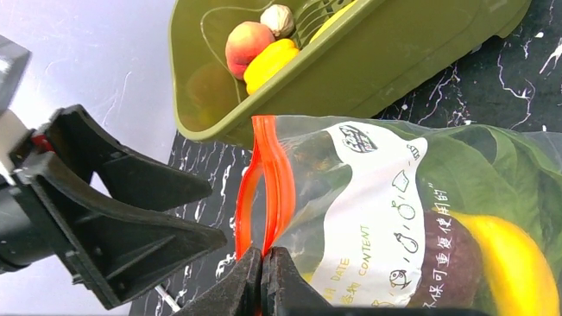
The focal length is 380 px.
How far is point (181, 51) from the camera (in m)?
0.482
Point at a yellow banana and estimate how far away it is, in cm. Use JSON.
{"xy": [521, 282], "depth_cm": 21.8}
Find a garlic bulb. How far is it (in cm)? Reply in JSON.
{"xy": [277, 17], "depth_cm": 52.1}
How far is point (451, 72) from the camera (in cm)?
39.5
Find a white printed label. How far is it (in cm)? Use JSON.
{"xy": [366, 274], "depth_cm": 17.0}
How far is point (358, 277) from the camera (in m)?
0.168
